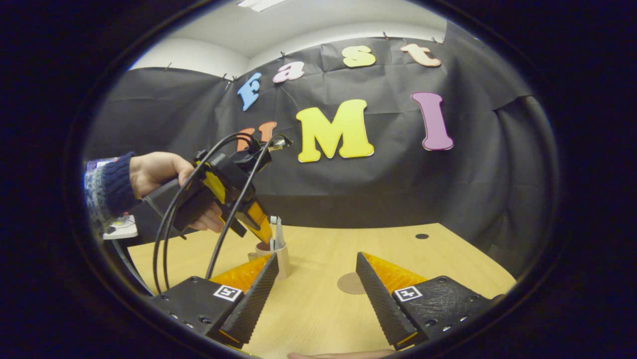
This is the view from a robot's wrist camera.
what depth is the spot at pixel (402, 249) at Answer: 0.406 m
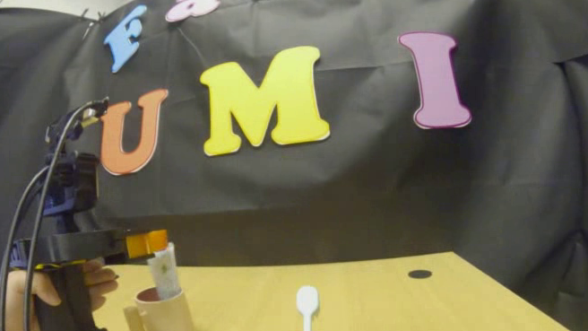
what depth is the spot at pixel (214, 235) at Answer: 0.769 m
